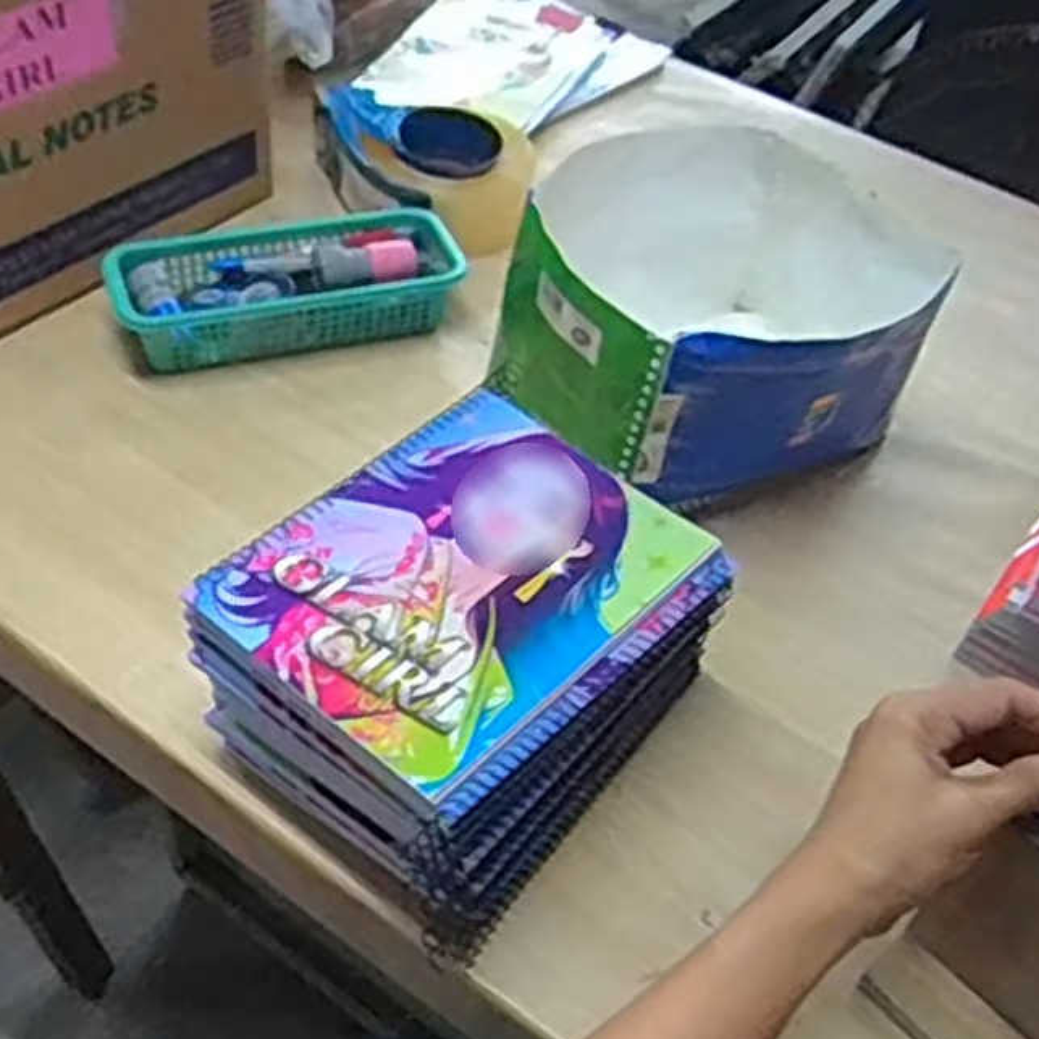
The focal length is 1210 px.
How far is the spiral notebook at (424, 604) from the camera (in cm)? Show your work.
Opposite edges: (185, 601), (728, 570)
Actual span ≈ 23.8 cm
Span in the image = √((728 − 185)² + (601 − 570)²) = 544 px
Distance from the camera = focal length × actual span / span in the image = 1210 × 23.8 / 544 = 52.9 cm
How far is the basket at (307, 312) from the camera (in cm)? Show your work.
Opposite edges: (112, 310), (468, 266)
Actual span ≈ 23.7 cm
Span in the image = √((468 − 112)² + (310 − 266)²) = 359 px
Distance from the camera = focal length × actual span / span in the image = 1210 × 23.7 / 359 = 79.9 cm
